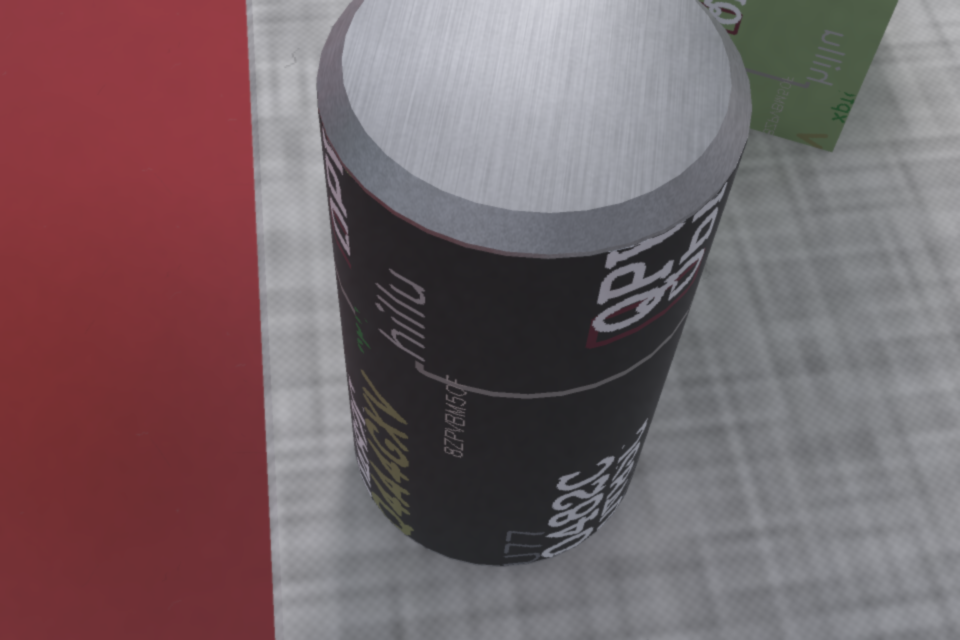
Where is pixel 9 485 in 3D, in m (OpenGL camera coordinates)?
(-0.417, -0.147, -1.030)

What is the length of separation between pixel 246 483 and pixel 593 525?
2.715 ft

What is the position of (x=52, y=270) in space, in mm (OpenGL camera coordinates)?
(-426, 49, -1159)

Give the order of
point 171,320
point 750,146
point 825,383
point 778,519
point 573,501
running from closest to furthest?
point 573,501 < point 778,519 < point 825,383 < point 750,146 < point 171,320

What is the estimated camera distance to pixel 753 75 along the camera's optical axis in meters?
0.317

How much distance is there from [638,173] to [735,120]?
0.020 m

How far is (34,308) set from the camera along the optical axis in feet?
3.718

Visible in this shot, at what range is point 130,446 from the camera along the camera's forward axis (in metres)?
1.055

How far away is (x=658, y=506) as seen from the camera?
267 millimetres

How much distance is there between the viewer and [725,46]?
0.177m

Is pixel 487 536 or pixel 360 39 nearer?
pixel 360 39

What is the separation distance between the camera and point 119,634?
37.82 inches

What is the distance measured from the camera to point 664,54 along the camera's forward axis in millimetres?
175

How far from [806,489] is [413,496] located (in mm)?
96

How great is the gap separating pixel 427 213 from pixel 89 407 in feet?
3.237

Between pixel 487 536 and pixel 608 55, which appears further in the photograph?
pixel 487 536

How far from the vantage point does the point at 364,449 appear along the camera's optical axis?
0.244m

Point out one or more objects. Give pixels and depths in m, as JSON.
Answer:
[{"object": "can", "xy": [519, 249], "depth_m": 0.158}]
